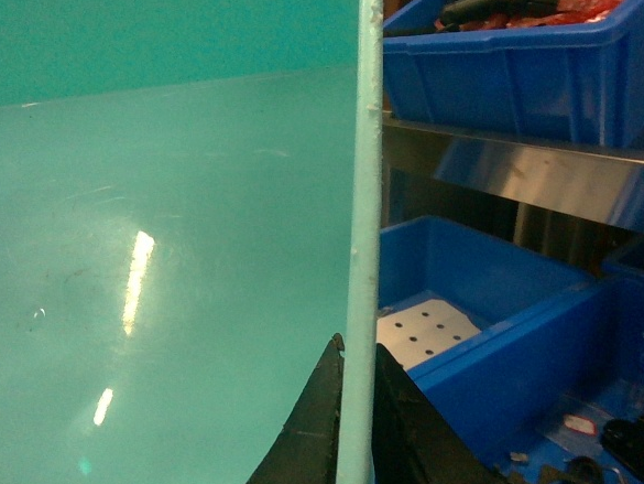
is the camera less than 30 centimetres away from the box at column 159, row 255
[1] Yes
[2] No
1
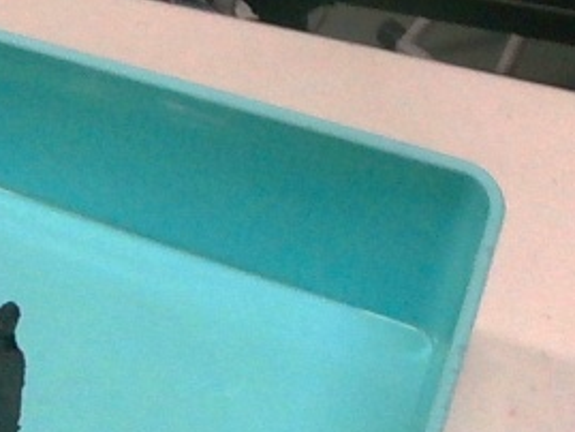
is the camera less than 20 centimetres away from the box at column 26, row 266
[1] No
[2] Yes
1
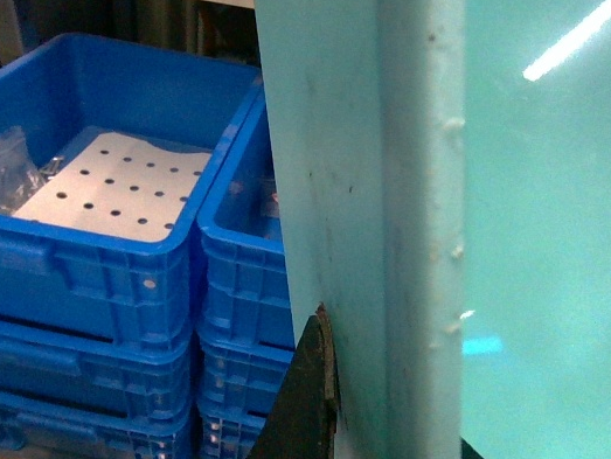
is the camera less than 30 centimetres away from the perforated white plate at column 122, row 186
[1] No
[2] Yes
1
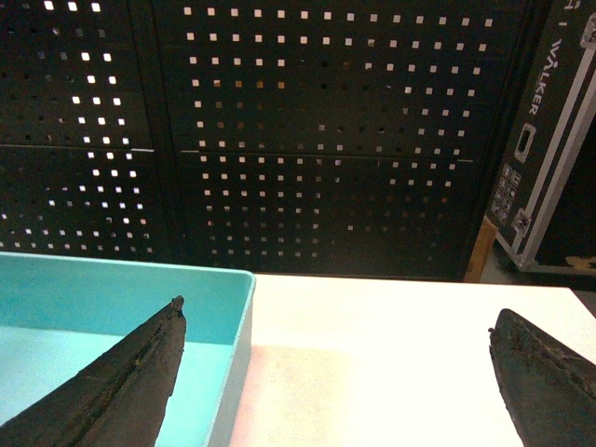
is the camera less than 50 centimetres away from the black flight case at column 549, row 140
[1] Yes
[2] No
2
